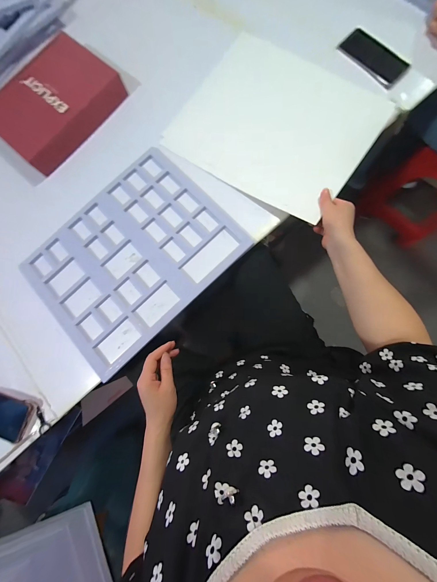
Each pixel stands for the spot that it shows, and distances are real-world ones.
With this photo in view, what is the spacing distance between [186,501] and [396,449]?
0.19m

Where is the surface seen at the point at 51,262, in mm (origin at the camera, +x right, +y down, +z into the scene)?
(-395, -67, 536)

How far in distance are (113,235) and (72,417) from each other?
958mm

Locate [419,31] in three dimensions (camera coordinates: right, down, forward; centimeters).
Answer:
(49.7, -64.1, 56.0)

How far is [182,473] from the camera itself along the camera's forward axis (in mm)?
240

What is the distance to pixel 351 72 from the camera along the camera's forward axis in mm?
548

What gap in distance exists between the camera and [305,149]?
0.64 meters

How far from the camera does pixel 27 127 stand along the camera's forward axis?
1.734 feet

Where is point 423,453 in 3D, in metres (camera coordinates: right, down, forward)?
(0.145, 0.115, 0.160)

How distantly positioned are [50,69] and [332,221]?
0.76 meters

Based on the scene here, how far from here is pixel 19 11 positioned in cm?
61.1

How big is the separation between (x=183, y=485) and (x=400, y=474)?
0.623 feet

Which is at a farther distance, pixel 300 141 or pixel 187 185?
pixel 300 141

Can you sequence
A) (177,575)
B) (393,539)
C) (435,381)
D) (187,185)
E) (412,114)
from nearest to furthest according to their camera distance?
1. (393,539)
2. (177,575)
3. (435,381)
4. (187,185)
5. (412,114)

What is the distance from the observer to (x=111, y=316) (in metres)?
0.50

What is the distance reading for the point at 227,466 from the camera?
218 millimetres

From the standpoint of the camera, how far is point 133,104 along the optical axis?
591 mm

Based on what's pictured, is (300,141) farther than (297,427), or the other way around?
(300,141)

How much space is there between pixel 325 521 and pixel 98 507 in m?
0.89

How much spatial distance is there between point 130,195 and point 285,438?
0.56m

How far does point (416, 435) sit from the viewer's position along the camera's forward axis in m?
0.17

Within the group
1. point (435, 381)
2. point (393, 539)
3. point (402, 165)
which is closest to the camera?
point (393, 539)

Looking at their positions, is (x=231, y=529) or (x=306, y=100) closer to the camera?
(x=231, y=529)
